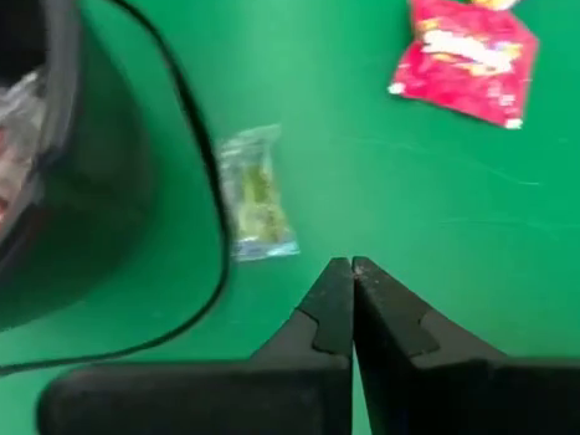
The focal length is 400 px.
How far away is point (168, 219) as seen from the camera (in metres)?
0.231

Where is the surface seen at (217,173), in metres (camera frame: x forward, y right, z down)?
(0.235, -0.041, -0.026)

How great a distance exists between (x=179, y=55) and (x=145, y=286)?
13.8cm

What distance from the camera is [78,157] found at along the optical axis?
0.364ft

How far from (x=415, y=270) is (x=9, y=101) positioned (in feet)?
0.802

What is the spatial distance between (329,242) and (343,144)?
5.9cm

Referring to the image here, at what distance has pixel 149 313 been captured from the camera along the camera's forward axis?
0.734 ft

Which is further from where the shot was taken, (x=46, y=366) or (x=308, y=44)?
(x=308, y=44)

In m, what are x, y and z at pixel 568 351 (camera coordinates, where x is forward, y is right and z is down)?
(0.220, 0.157, 0.075)

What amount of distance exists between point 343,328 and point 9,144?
0.758 feet

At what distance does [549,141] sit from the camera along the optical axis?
239mm

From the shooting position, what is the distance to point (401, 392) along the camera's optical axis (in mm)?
64

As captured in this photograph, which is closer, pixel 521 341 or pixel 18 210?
pixel 18 210

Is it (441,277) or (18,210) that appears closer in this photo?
(18,210)

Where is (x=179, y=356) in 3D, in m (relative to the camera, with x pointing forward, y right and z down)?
(0.220, -0.059, 0.074)

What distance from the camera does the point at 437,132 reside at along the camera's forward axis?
0.786 feet

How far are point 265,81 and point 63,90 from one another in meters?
0.156

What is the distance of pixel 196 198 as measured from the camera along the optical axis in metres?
0.233

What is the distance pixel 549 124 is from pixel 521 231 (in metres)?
0.071

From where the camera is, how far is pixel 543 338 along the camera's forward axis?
0.221m

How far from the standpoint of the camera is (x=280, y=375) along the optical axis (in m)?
0.035
